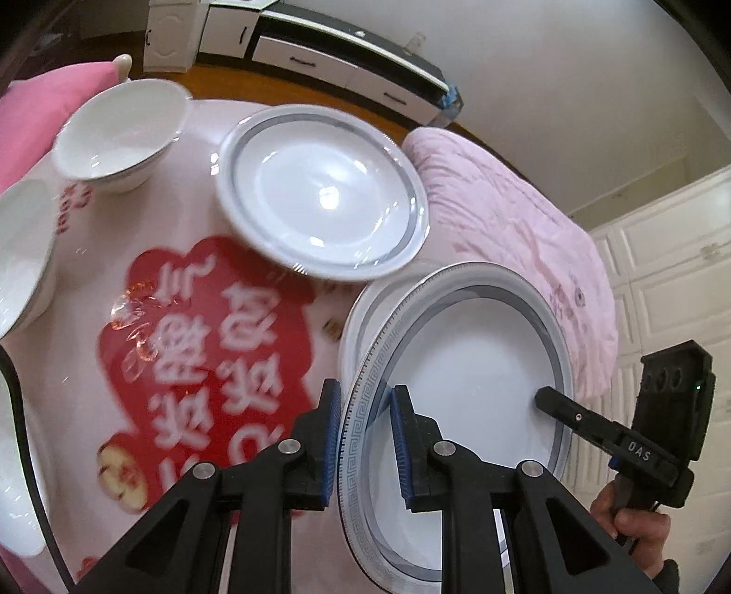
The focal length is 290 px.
### From where this photo was taken, how far away is the point at column 144, row 287? No need to be exact. Answer in a sentence.
From the lens, the point at column 144, row 287 is about 0.15 m away.

### For this image, is the camera closer to the point at column 537, row 142 or not, when compared with the point at column 496, row 415? Reply YES or NO.
NO.

### What's the distance from my viewpoint to the point at column 335, row 104? No need to be exact. Answer in a sentence.
The distance from the camera to the point at column 335, row 104 is 1.23 m.

### I need to know which is nearer the camera, the point at column 502, row 115 or the point at column 328, row 127. Answer in a sentence.
In the depth comparison of the point at column 502, row 115 and the point at column 328, row 127, the closer one is the point at column 328, row 127.

### Tell me the distance between the point at column 502, row 115 and the point at column 496, row 415. No need to be exact. Answer in a sentence.
A straight line from the point at column 502, row 115 to the point at column 496, row 415 would be 2.05 m long.

### What's the distance from my viewpoint to the point at column 569, row 283? No need to be exact. Answer in a sentence.
The point at column 569, row 283 appears at a camera distance of 0.67 m.

### How far from the point at column 328, row 127 is the point at column 569, row 283? No need to be exact. Answer in a sentence.
distance from the point at column 569, row 283 to the point at column 328, row 127 is roughly 0.77 m

